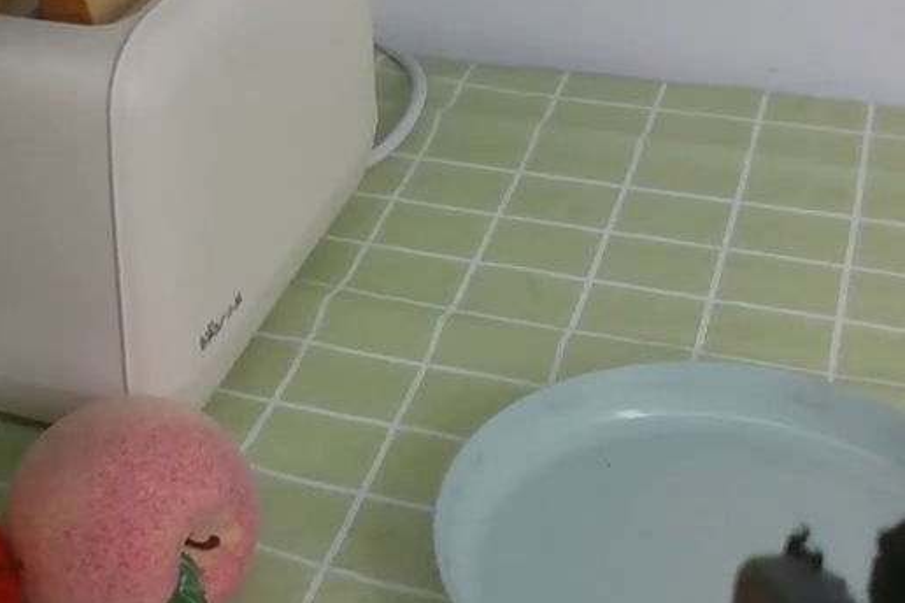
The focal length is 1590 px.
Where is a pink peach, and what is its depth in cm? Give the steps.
Pixel: (130, 493)
Endpoints: (13, 550), (254, 480)
Span in pixels = √((254 − 13)² + (550 − 480)²) = 251 px
Real span ≈ 7.6 cm
Distance = focal length × real span ÷ span in pixels = 1590 × 7.6 ÷ 251 = 48.1 cm
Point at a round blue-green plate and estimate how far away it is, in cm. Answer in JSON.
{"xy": [646, 475], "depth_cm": 55.0}
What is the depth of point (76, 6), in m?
0.504
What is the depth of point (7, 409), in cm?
57.9
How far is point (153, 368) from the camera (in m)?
0.535
